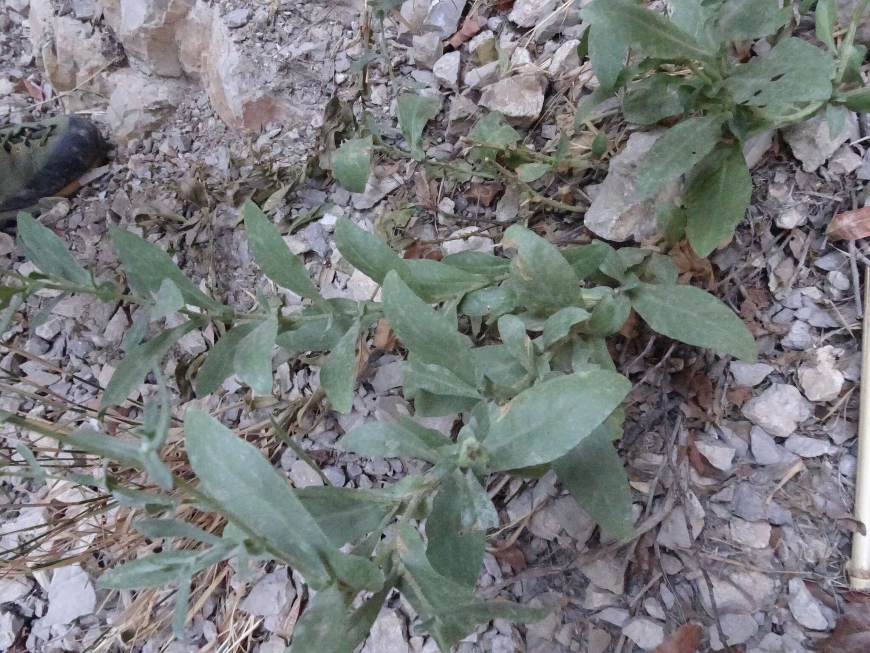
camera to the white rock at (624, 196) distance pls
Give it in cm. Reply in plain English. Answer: Looking through the camera, the white rock at (624, 196) is about 59.2 cm away.
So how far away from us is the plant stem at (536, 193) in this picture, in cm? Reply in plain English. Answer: The plant stem at (536, 193) sits 63.9 cm from the camera.
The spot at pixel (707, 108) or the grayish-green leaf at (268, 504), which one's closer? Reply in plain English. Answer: Between the grayish-green leaf at (268, 504) and the spot at pixel (707, 108), the lens is nearest to the grayish-green leaf at (268, 504).
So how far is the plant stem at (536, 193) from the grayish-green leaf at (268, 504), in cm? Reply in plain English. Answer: In the real scene, the plant stem at (536, 193) and the grayish-green leaf at (268, 504) are separated by 38.1 cm, point to point.
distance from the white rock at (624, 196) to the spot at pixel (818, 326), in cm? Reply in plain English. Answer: The estimated distance from the spot at pixel (818, 326) to the white rock at (624, 196) is 17.8 cm.
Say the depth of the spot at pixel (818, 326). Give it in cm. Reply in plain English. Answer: The spot at pixel (818, 326) has a depth from the camera of 55.6 cm.
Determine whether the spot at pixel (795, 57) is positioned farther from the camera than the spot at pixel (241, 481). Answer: yes
